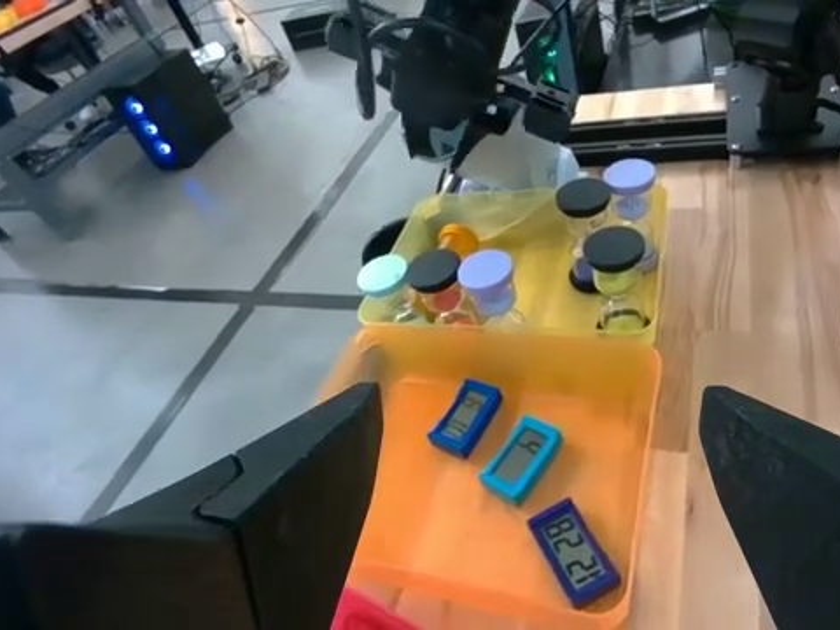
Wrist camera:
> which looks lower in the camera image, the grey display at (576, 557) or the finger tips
the grey display at (576, 557)
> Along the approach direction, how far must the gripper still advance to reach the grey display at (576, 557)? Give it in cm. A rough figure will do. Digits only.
19
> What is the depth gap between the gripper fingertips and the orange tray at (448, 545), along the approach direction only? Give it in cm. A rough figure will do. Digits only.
23
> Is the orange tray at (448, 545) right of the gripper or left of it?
left
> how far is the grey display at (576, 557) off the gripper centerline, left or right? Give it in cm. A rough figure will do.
right 4
